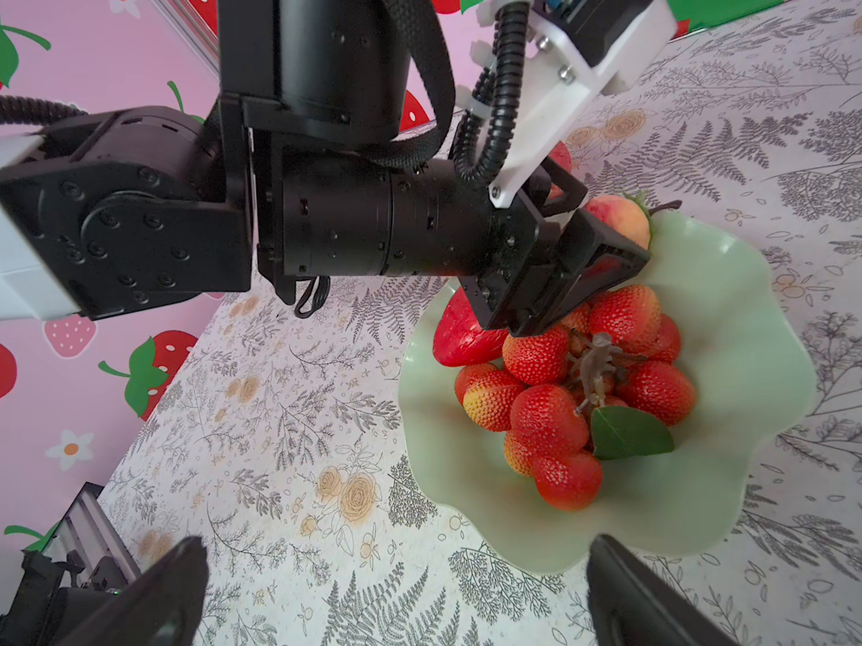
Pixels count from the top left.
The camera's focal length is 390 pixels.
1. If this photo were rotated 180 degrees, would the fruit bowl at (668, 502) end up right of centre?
no
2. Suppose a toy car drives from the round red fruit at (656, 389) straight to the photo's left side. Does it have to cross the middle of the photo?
yes
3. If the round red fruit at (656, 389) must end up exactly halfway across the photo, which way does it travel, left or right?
left
